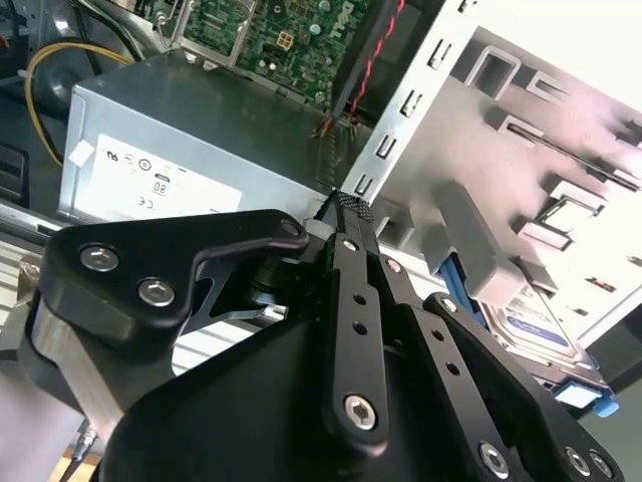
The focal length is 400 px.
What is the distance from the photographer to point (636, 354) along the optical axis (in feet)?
5.182

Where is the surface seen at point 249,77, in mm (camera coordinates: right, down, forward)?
(-56, -128, 316)

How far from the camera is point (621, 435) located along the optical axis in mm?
1613

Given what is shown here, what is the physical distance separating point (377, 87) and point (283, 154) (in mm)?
73

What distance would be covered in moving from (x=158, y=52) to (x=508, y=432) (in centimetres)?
34.7

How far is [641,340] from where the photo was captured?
5.020ft

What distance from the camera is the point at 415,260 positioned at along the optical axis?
0.425 m

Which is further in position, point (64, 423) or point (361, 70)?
point (64, 423)

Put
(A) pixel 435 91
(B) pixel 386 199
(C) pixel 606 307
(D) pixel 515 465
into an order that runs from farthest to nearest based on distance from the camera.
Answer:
(C) pixel 606 307 → (B) pixel 386 199 → (A) pixel 435 91 → (D) pixel 515 465

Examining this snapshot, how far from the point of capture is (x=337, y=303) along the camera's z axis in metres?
0.091

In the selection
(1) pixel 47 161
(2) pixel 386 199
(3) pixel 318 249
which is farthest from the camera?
(2) pixel 386 199

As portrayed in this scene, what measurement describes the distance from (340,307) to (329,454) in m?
0.033

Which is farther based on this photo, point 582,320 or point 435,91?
point 582,320

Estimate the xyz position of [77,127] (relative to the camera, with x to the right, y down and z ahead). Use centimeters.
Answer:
(-12.3, -5.7, 20.1)

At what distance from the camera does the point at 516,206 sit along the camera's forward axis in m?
0.379

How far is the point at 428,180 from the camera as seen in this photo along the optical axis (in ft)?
1.215

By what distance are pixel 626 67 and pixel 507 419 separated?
0.351m

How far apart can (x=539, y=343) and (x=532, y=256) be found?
0.136 meters

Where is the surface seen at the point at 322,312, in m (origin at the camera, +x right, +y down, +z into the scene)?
(0.001, 0.018, 0.094)

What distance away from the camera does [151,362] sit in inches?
2.90

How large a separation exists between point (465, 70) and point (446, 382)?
274 millimetres

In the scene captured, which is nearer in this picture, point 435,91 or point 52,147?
point 435,91

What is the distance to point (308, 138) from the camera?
27.3 cm
